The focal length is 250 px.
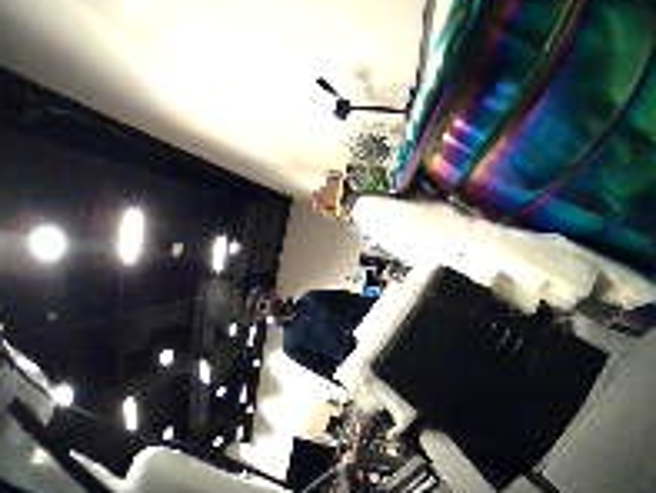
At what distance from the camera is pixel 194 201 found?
12.086ft

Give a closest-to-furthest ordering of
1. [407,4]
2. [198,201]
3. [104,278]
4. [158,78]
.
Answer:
[407,4], [158,78], [104,278], [198,201]

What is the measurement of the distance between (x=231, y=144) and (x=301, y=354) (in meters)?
2.073

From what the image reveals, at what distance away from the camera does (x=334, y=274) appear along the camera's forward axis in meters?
5.624

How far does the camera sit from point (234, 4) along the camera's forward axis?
619 millimetres

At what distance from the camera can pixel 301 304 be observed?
5.539 ft

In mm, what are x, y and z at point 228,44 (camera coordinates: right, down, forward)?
(-445, -853, 858)

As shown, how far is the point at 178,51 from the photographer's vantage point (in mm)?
919

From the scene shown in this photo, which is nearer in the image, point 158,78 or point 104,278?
point 158,78

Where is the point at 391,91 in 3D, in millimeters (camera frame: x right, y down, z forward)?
(293, -709, 1031)

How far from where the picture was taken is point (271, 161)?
2814mm

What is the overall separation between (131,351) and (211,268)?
1.851 meters

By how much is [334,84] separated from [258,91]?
18.70 inches

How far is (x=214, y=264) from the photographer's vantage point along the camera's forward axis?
421.4 cm

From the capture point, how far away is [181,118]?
1.864 m

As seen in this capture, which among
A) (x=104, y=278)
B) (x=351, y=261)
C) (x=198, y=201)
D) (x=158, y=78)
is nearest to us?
(x=158, y=78)

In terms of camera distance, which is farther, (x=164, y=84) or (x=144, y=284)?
(x=144, y=284)

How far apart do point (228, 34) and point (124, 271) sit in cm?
326.9

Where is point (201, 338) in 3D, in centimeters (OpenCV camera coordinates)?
(-212.1, 159.2, 403.9)

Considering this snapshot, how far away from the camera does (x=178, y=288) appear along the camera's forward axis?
12.298 ft

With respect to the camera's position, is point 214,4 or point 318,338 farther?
point 318,338

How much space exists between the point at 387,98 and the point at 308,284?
5.057 m

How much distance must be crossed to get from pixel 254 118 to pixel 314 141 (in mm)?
504
